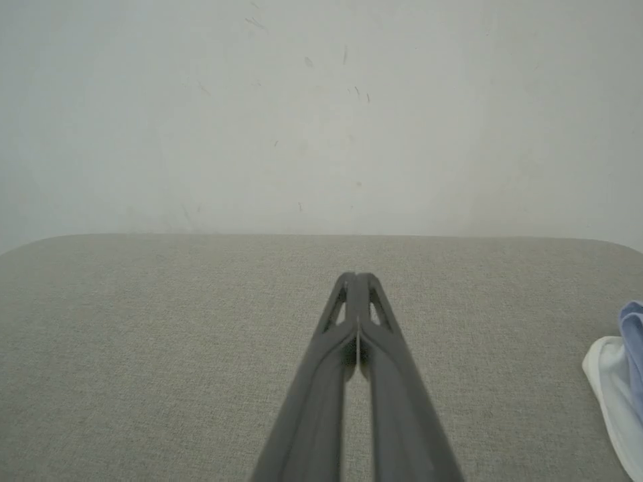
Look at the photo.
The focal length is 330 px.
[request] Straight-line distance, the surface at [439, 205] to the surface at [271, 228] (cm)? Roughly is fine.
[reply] 36cm
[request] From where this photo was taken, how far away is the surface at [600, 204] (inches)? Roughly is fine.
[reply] 21in
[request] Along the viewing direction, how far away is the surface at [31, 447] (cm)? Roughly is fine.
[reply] 26cm
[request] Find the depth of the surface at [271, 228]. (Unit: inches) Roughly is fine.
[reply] 29in
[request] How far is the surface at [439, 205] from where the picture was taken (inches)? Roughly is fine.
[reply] 24in
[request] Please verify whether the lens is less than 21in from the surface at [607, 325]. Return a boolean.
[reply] true
